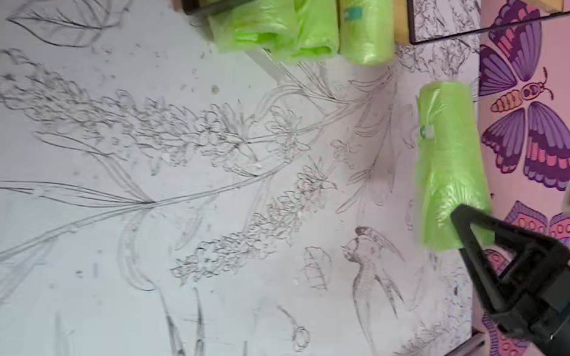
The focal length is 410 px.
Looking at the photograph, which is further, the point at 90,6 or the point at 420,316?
the point at 420,316

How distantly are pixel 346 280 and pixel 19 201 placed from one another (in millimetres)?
270

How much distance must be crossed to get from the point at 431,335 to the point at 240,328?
326 mm

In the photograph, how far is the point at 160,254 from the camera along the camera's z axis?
28.6 centimetres

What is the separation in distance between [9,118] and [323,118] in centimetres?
22.7

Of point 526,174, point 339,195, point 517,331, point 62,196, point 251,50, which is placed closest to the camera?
point 62,196

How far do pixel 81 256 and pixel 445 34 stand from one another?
50.5 cm

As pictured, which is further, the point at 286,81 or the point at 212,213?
the point at 286,81

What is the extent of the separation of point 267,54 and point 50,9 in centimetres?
14.2

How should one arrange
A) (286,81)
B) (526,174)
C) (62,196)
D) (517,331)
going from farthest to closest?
(526,174) > (286,81) > (517,331) > (62,196)

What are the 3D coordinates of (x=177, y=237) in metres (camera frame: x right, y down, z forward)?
(-0.067, 0.037, 0.293)

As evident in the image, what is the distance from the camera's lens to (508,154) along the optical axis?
0.640m

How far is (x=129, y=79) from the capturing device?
274 millimetres

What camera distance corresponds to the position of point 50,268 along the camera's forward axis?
0.247 meters

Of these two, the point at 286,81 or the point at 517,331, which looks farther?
the point at 286,81

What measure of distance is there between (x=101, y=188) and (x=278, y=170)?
131 mm

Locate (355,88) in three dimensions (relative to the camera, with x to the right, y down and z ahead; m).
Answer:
(0.074, -0.086, 0.417)

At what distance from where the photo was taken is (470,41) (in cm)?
60.9

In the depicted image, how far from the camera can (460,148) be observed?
31.9 cm

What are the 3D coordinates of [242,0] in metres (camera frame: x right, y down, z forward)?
(-0.021, -0.095, 0.248)

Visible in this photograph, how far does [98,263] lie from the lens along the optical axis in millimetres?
262

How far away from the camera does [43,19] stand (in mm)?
246

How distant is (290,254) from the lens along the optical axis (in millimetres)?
359
